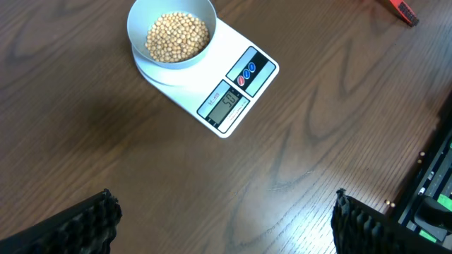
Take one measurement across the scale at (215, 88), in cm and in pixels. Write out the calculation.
True size ≈ 15.3 cm
Opposite edges: (173, 101), (230, 27)
Size in the image = √((230 − 173)² + (101 − 27)²) = 93 px
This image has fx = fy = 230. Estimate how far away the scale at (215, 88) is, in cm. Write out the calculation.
Distance from the camera = focal length × true size ÷ size in the image = 230 × 15.3 ÷ 93 = 37.8 cm
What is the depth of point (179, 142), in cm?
36.3
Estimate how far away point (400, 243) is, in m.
0.063
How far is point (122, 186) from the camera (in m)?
0.348
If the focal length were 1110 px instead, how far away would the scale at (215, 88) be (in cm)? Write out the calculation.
Distance from the camera = focal length × true size ÷ size in the image = 1110 × 15.3 ÷ 93 = 182.6 cm
